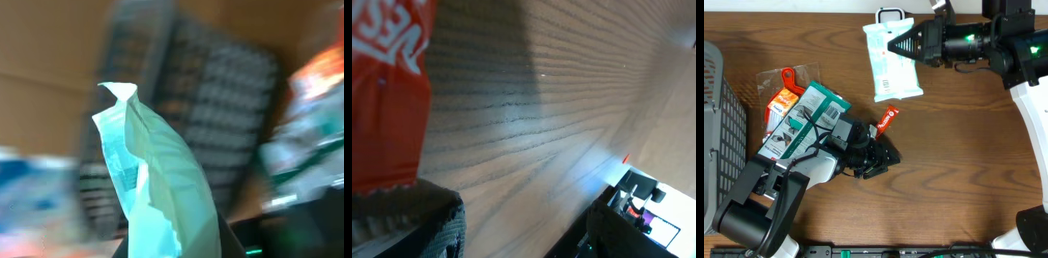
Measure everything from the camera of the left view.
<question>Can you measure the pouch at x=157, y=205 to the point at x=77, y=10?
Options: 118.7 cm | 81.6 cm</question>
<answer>81.6 cm</answer>
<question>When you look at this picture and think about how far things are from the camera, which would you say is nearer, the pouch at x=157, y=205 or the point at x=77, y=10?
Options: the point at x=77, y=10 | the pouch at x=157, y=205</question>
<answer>the pouch at x=157, y=205</answer>
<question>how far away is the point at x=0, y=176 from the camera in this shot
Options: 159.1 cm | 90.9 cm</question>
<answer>90.9 cm</answer>
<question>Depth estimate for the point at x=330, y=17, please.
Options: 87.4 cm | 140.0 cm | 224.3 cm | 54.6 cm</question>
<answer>54.6 cm</answer>
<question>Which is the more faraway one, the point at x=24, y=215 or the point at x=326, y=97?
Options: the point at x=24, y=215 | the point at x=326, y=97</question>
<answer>the point at x=24, y=215</answer>
